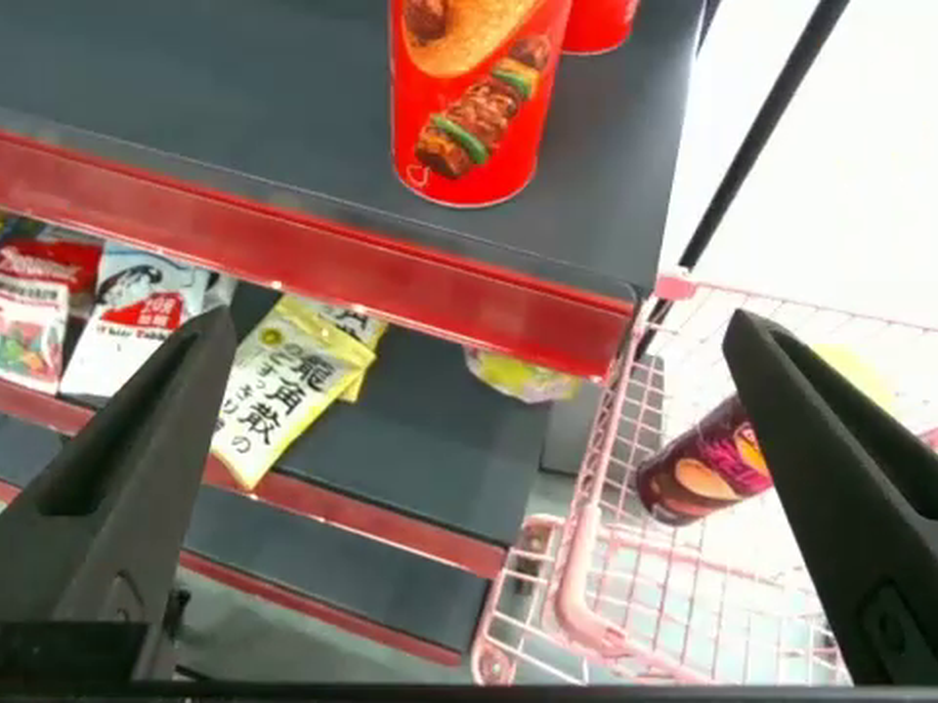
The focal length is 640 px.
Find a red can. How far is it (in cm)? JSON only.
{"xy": [475, 47], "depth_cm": 21.0}
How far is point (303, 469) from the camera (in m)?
0.645
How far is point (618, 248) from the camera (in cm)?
26.6
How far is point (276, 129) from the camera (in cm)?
29.5
